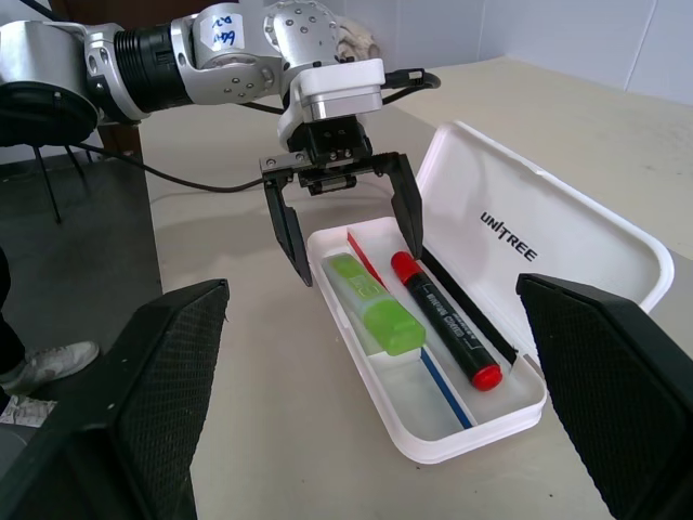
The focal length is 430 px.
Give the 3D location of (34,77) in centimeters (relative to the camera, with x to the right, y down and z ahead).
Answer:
(-18.8, -11.2, 25.8)

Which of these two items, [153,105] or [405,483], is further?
[153,105]

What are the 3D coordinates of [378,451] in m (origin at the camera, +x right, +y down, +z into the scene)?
(0.019, 0.098, 0.218)

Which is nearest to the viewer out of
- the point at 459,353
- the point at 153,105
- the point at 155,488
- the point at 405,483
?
the point at 155,488

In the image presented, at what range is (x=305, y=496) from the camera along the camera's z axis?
0.20 meters

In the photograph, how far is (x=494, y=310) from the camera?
10.74 inches

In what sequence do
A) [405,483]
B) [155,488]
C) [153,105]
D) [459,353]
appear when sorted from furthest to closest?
[153,105], [459,353], [405,483], [155,488]

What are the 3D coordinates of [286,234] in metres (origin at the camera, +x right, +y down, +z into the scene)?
(-0.036, -0.017, 0.278)

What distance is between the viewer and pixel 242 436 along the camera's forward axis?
22.6 centimetres

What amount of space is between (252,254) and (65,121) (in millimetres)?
158

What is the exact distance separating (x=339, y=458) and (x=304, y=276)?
0.369 feet

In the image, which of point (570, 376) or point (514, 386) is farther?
point (514, 386)

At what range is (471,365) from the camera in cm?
24.2

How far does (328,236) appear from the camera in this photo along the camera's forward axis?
346mm

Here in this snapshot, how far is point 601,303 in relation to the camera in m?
0.07

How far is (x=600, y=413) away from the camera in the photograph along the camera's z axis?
0.07m

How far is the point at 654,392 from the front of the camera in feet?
0.20

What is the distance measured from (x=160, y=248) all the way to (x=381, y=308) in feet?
0.68

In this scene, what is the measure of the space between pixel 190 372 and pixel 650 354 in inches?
2.98

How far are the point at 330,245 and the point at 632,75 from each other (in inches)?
24.40

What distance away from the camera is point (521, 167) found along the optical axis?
25.9 centimetres

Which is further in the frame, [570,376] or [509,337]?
[509,337]

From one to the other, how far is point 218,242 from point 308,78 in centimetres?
18.6
